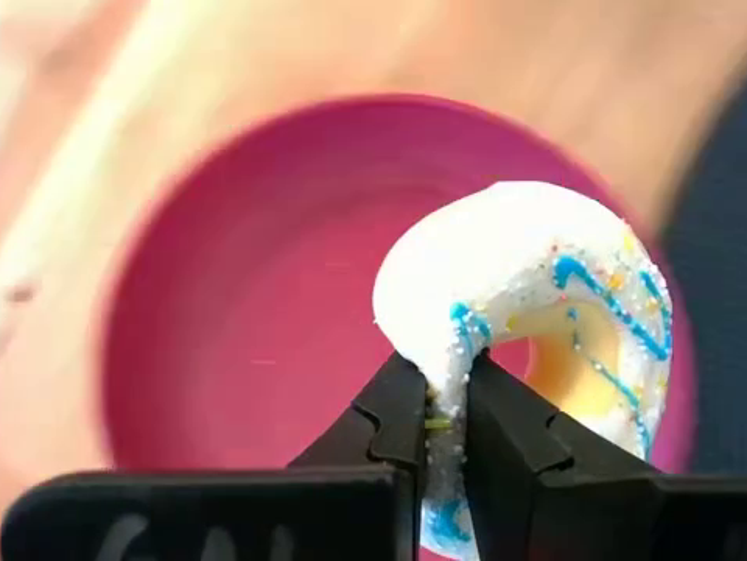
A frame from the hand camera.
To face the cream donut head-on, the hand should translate 1.2 cm right and 2.7 cm up.
